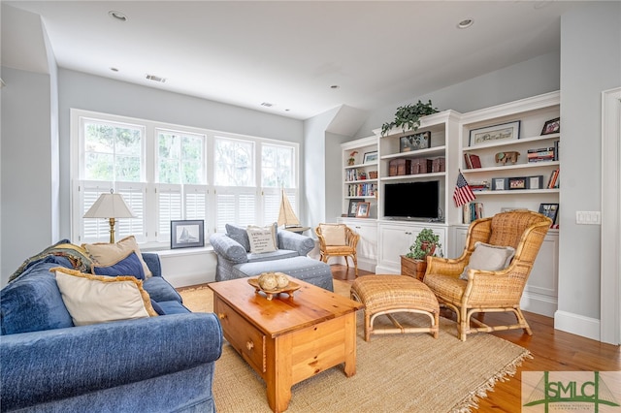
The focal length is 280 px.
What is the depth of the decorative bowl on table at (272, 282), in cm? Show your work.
Opposite edges: (254, 289), (299, 284)
True size ≈ 33.2 cm
Size in pixels = √((299 − 254)² + (289 − 284)²) = 45 px
Distance from the camera = focal length × true size / size in pixels = 280 × 33.2 / 45 = 206.6 cm
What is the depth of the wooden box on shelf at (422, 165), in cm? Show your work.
Opposite edges: (410, 166), (432, 166)
True size ≈ 31.2 cm
Size in pixels = 432 − 410 = 22 px
Distance from the camera = focal length × true size / size in pixels = 280 × 31.2 / 22 = 397.1 cm
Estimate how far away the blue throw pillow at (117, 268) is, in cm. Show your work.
Opposite edges: (92, 268), (144, 274)
True size ≈ 39.8 cm
Size in pixels = √((144 − 92)² + (274 − 268)²) = 52 px
Distance from the camera = focal length × true size / size in pixels = 280 × 39.8 / 52 = 214.3 cm
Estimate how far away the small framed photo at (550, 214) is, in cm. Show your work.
Opposite edges: (552, 203), (552, 225)
True size ≈ 23.8 cm
Size in pixels = 225 − 203 = 22 px
Distance from the camera = focal length × true size / size in pixels = 280 × 23.8 / 22 = 302.9 cm
